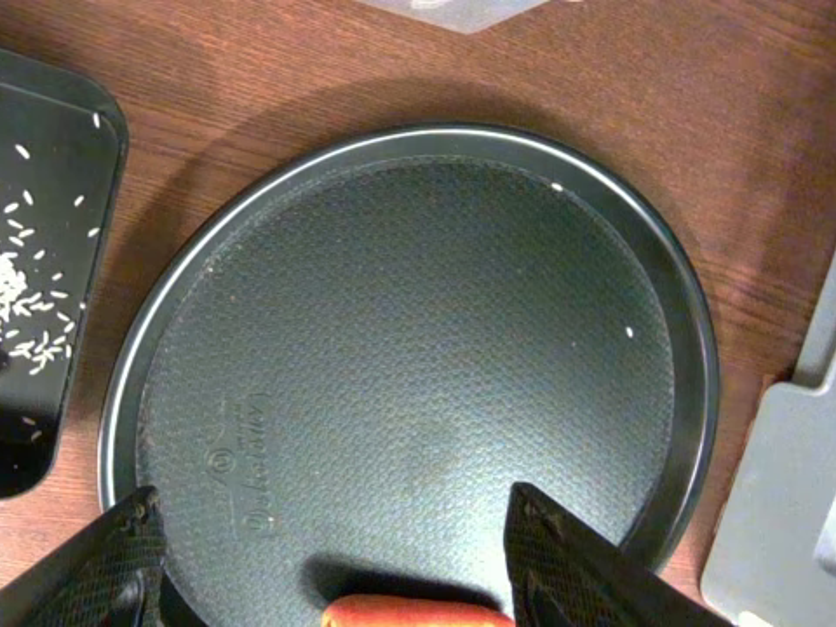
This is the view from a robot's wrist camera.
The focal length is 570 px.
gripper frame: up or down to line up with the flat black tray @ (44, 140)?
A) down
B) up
B
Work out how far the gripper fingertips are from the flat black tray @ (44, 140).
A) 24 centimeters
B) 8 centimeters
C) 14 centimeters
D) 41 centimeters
A
